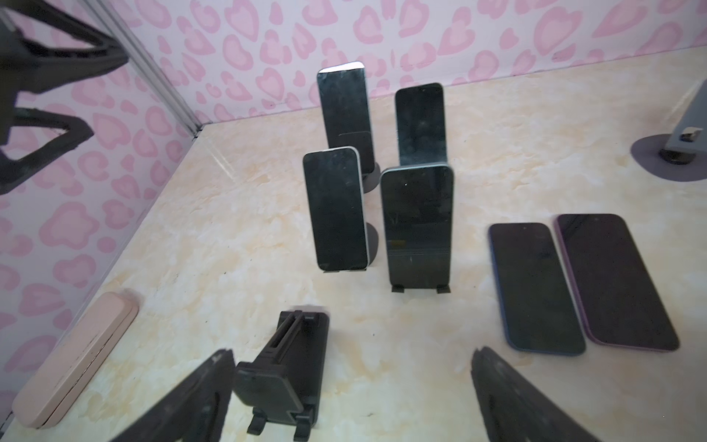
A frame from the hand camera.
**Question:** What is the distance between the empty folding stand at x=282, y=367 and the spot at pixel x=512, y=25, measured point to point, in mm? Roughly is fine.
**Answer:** 654

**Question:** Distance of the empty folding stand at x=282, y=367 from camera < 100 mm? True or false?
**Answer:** False.

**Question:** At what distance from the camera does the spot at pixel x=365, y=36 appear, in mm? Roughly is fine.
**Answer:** 521

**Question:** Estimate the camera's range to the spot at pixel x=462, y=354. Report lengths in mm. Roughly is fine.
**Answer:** 275

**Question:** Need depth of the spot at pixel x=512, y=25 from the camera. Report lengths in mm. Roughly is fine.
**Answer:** 473

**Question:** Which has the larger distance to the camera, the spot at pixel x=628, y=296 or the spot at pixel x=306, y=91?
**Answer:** spot at pixel x=306, y=91

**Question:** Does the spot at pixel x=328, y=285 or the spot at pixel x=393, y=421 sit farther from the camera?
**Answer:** spot at pixel x=328, y=285

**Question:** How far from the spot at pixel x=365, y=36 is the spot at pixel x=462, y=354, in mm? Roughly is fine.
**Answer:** 569

